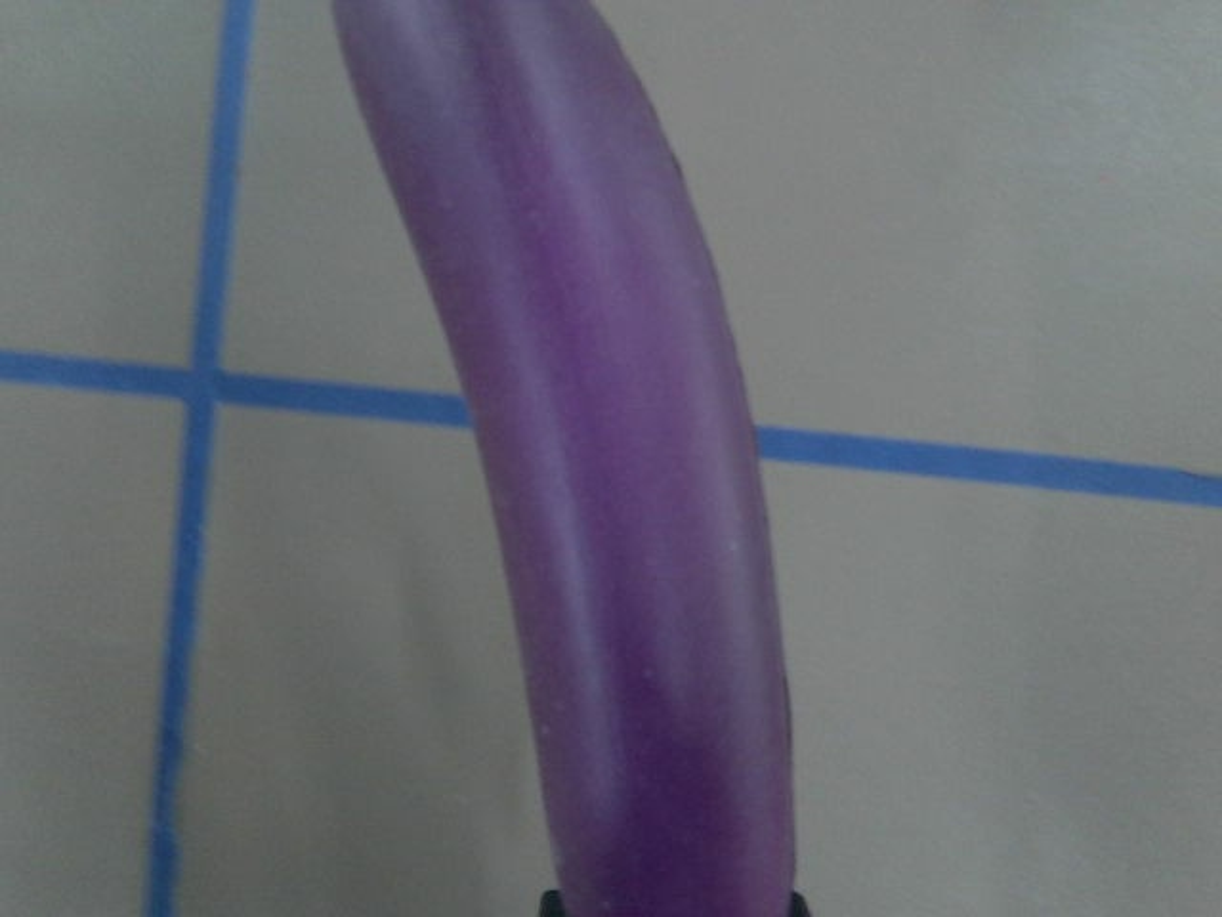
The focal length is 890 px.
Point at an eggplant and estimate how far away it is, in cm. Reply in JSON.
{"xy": [531, 170], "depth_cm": 10.4}
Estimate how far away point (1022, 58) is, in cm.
26.8
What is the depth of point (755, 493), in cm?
11.7
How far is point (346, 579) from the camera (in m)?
0.278
